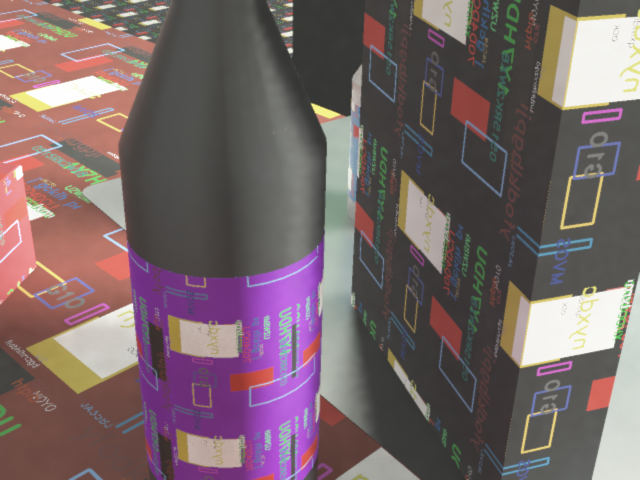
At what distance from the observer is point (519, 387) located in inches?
14.68

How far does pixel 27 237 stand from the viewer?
585mm

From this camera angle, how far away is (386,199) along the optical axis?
485mm

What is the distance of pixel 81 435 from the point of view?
45.8cm

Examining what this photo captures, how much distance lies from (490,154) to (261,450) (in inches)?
5.97

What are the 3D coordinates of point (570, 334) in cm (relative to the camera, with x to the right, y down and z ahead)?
(10.4, 3.9, 36.8)

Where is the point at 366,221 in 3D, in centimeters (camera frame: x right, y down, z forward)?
(2.7, -1.1, 52.0)

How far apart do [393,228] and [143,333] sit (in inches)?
7.14

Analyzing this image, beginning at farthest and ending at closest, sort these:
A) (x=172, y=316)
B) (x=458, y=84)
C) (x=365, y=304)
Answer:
(x=365, y=304), (x=458, y=84), (x=172, y=316)

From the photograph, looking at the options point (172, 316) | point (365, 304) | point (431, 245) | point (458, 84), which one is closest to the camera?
point (172, 316)

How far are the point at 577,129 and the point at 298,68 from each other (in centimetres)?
215.3

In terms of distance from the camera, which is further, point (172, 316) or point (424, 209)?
point (424, 209)

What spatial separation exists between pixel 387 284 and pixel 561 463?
0.467ft

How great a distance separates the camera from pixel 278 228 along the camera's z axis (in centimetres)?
30.9

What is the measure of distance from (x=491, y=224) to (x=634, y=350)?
210 millimetres

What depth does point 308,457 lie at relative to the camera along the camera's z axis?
37.8cm

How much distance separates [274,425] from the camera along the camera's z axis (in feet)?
1.150

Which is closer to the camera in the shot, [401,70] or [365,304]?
[401,70]

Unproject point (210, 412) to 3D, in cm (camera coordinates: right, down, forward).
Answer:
(-4.2, 6.6, 34.0)

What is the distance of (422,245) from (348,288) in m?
0.146

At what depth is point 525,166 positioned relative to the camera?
341 millimetres

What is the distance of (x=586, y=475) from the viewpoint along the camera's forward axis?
41.6cm
